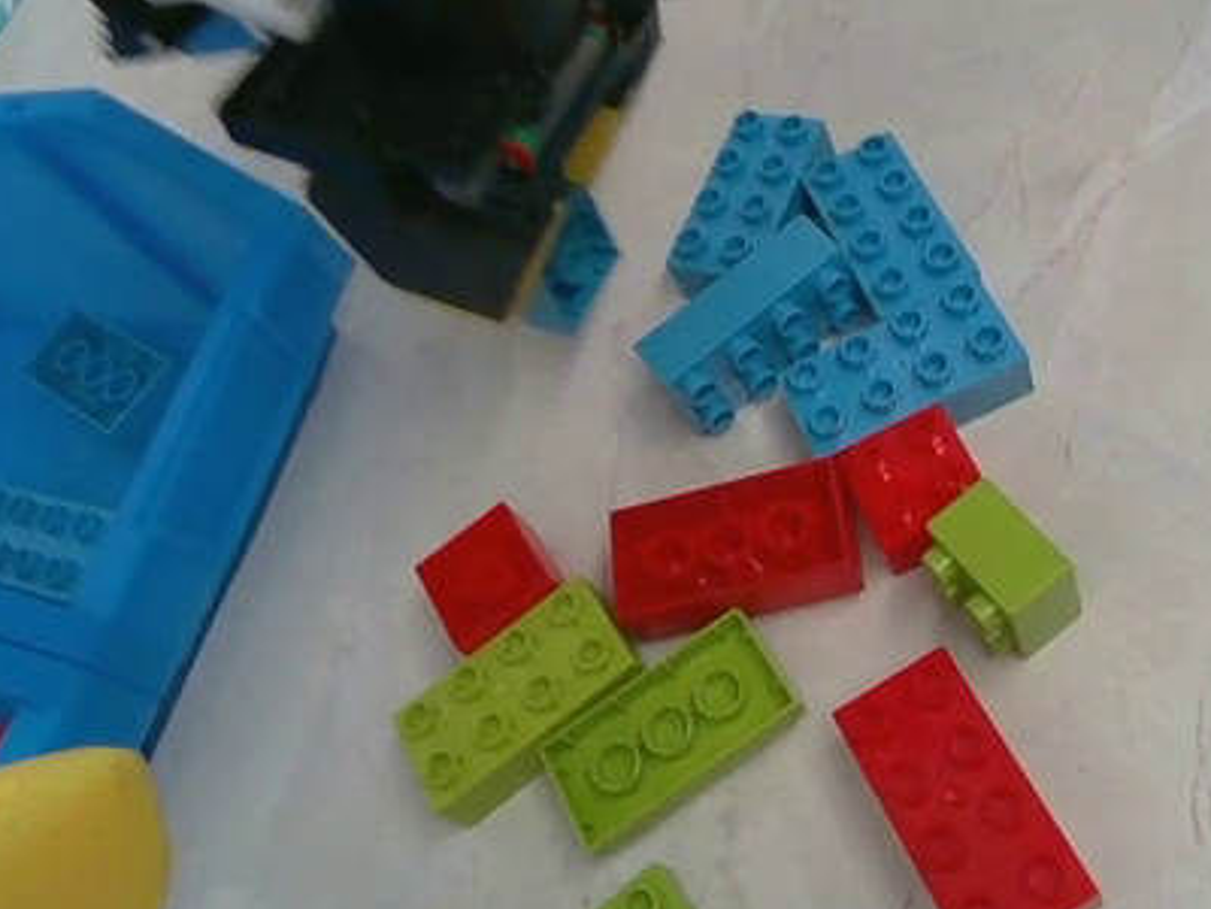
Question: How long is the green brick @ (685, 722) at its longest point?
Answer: 2.5 inches

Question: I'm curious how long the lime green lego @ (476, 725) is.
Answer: 2.4 inches

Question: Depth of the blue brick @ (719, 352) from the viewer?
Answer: 13.2 inches

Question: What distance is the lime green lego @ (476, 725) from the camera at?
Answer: 12.0 inches

